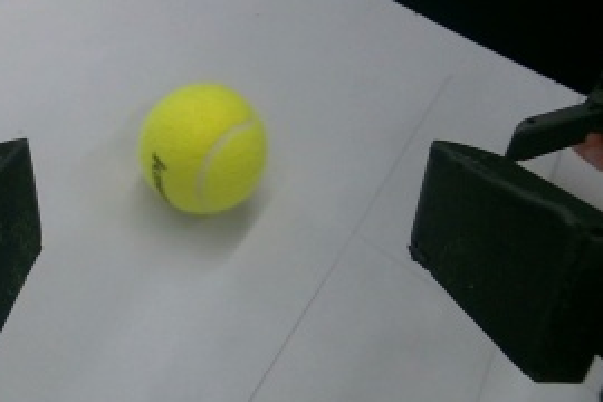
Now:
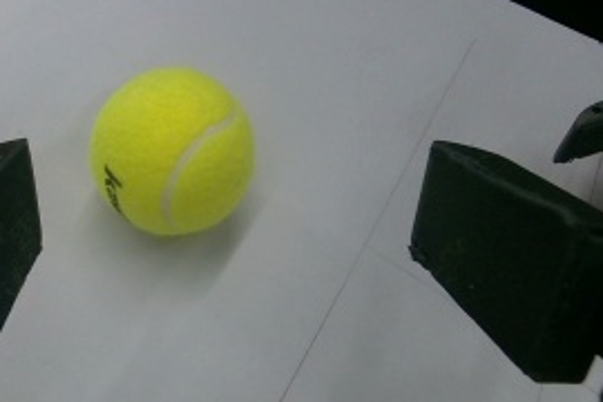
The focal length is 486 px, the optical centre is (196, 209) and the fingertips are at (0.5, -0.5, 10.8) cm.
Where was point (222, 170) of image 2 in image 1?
[243, 159]
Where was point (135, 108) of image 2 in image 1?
[178, 110]
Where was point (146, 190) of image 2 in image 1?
[185, 173]
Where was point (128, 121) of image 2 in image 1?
[173, 119]
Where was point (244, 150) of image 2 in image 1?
[260, 146]
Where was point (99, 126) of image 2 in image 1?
[149, 124]
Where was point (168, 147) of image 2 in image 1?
[204, 139]
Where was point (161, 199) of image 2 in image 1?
[197, 180]
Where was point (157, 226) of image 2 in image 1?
[190, 204]
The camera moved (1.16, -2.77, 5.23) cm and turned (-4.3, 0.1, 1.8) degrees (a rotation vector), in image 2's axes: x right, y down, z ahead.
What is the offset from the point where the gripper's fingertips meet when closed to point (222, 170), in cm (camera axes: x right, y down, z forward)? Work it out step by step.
Same point in image 1: (243, 159)
Lens distortion: small
Corrected for the turn = (243, 159) rotated by (4.3, -0.1, -1.8) degrees = (240, 120)
Parallax in y = 120 - 170 = -50 px
Pixels from centre = 120 - 209 = -89 px
Depth = (focal length * move down - pixels from centre * move ahead) / parallax = (486 * (-2.77) - (-89) * 5.23) / (-50) = (-1346.22 - (-465.47)) / (-50) = -880.75 / (-50) = 17.6 cm
Right of the camera = (x - centre x) * depth / focal length = (222 - 196) * 17.6 / 486 = 0.9 cm
Down from the camera = (y - centre y) * depth / focal length = (170 - 209) * 17.6 / 486 = -1.4 cm
From the fingertips = (right, down, depth) - fingertips = (0.9, -1.4, 17.6) - (0.5, -0.5, 10.8) = (0.4, -0.9, 6.8) cm
Between the fingers? no
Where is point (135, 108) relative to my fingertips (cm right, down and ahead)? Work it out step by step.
Same point in image 1: (178, 110)
Lens distortion: small
Corrected for the turn = (178, 110) rotated by (4.3, -0.1, -1.8) degrees = (173, 72)
Parallax in x = 173 - 135 = 38 px
Pixels from centre = 173 - 196 = -23 px
Depth = (focal length * move right - pixels from centre * move ahead) / parallax = (486 * 1.16 - (-23) * 5.23) / 38 = (563.76 - (-120.29)) / 38 = 684.05 / 38 = 18.0 cm
Right of the camera = (x - centre x) * depth / focal length = (135 - 196) * 18.0 / 486 = -2.3 cm
Down from the camera = (y - centre y) * depth / focal length = (108 - 209) * 18.0 / 486 = -3.7 cm
From the fingertips = (right, down, depth) - fingertips = (-2.3, -3.7, 18.0) - (0.5, -0.5, 10.8) = (-2.8, -3.2, 7.2) cm
Between the fingers? no
